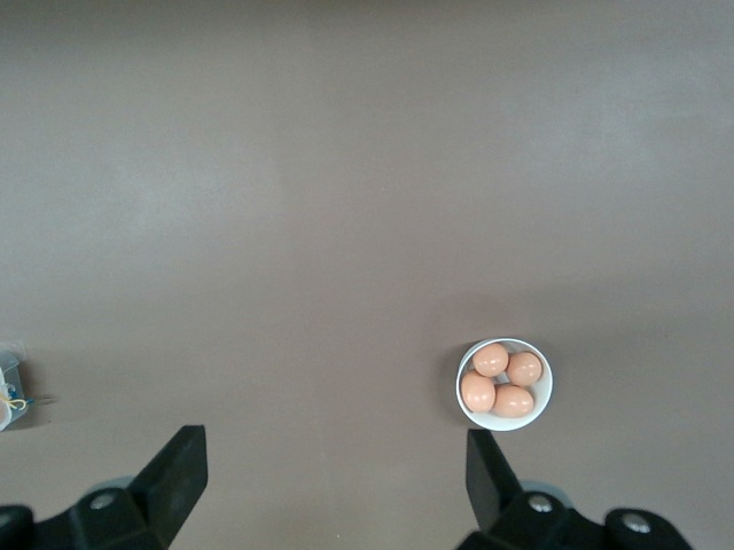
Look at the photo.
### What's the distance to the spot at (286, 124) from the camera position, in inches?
Close to 21.5 in.

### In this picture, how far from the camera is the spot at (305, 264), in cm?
About 56.9 cm from the camera.

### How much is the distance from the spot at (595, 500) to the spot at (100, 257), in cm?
I get 74.1 cm.

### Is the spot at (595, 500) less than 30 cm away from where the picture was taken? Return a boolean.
False

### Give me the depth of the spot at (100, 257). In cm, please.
I'd say 56.9 cm.

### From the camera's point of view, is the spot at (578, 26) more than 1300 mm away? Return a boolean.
False

